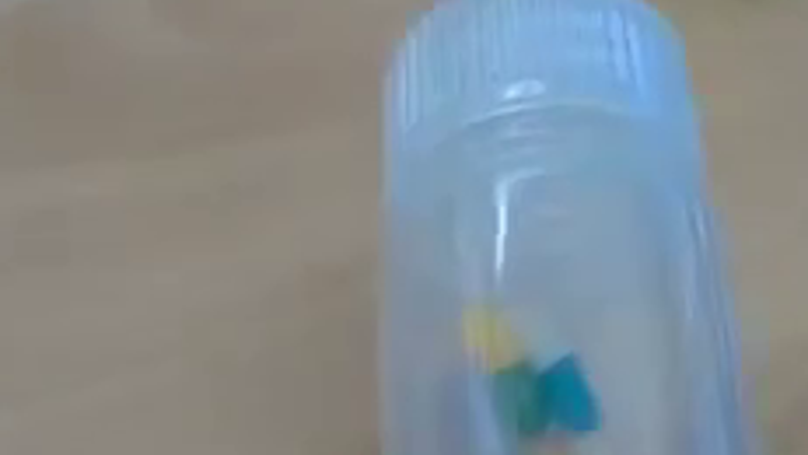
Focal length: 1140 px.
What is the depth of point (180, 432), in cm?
14.3
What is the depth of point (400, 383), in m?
0.099
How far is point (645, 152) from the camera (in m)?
0.104
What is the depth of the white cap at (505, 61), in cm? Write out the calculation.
Actual size ≈ 3.0 cm
Edge pixels: (388, 68), (681, 51)
Apparent size = √((681 - 388)² + (68 - 51)²) = 293 px
Distance from the camera = focal length × actual size / apparent size = 1140 × 3.0 / 293 = 11.7 cm
